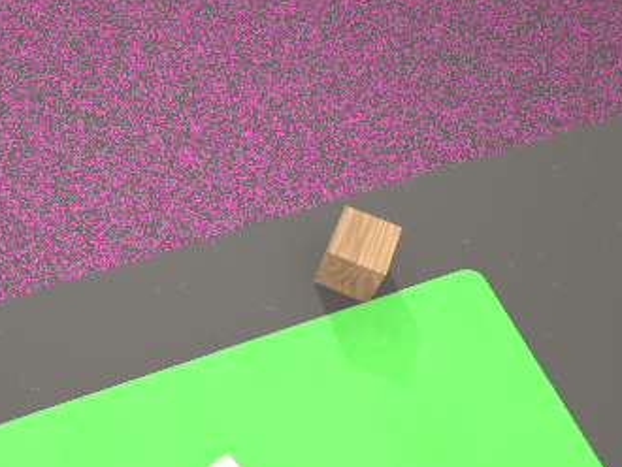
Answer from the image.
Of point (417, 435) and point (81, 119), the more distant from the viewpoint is point (81, 119).
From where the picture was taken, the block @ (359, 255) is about 389 mm away.
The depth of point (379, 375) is 389 mm.
